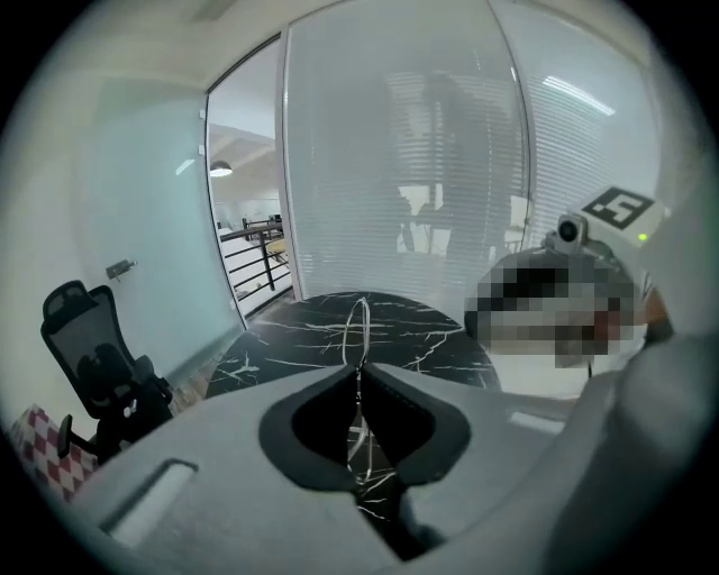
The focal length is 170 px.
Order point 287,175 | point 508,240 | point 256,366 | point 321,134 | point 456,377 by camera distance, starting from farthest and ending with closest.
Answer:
1. point 287,175
2. point 321,134
3. point 508,240
4. point 256,366
5. point 456,377

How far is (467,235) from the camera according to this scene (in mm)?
613

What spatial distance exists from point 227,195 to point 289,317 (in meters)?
3.265

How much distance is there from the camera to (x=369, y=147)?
1.962 feet

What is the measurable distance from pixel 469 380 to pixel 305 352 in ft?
1.512

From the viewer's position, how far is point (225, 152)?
6.734 feet

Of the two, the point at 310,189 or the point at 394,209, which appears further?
the point at 310,189

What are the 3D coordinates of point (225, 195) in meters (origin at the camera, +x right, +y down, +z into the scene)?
(-2.396, -1.575, 2.391)

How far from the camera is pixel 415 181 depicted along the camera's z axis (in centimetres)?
60.2

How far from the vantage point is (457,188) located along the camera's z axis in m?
0.558

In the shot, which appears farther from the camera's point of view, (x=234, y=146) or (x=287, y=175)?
(x=234, y=146)

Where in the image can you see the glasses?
[362, 326]

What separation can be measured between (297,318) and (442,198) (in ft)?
2.426

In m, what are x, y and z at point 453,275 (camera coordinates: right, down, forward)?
(0.416, -0.034, 0.693)

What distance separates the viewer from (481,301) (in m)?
0.107

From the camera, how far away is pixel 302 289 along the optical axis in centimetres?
101.1

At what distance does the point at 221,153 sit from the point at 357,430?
394.7cm

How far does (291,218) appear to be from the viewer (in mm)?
844
